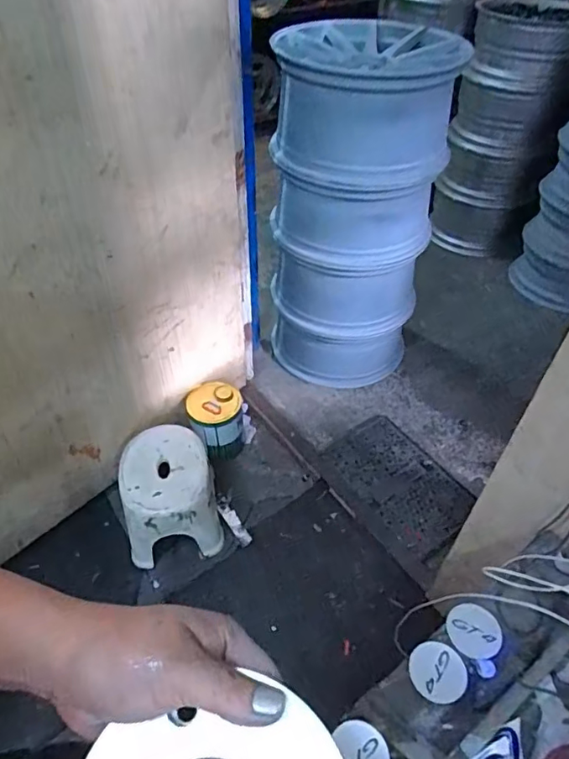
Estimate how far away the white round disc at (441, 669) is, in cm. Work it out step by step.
Endpoints: (438, 641), (438, 704)
Real span: about 8.5 cm
Span in the image = 704 - 641 = 63 px
Focal length: about 530 px
Distance = focal length * real span / span in the image = 530 * 8.5 / 63 = 71.5 cm
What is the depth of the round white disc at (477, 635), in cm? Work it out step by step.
Endpoints: (446, 630), (502, 630)
Real span: about 8.1 cm
Span in the image = 502 - 446 = 56 px
Distance = focal length * real span / span in the image = 530 * 8.1 / 56 = 76.7 cm
